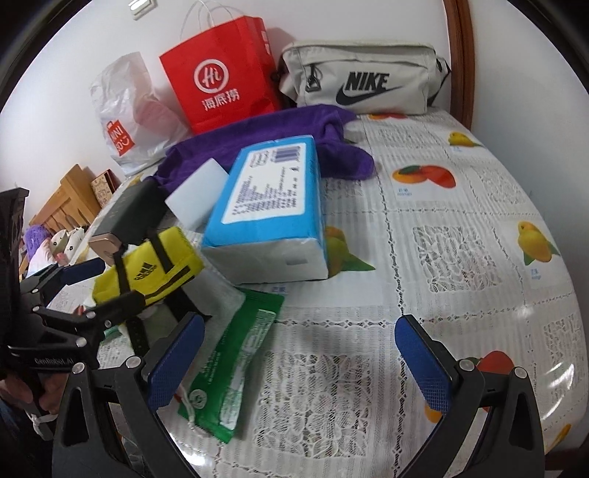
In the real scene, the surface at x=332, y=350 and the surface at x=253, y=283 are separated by 3.5 inches, point to point.
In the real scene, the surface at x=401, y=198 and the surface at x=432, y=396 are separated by 8.2 inches, point to point.
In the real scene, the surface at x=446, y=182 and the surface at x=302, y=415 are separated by 11.2 inches, point to point.
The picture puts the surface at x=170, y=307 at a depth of 6.8 inches.
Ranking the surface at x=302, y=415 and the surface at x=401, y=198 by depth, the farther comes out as the surface at x=401, y=198.
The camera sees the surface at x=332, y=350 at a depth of 5.8 inches.
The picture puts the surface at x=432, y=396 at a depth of 2.5 inches.
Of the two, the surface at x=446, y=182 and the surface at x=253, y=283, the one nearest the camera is the surface at x=253, y=283.
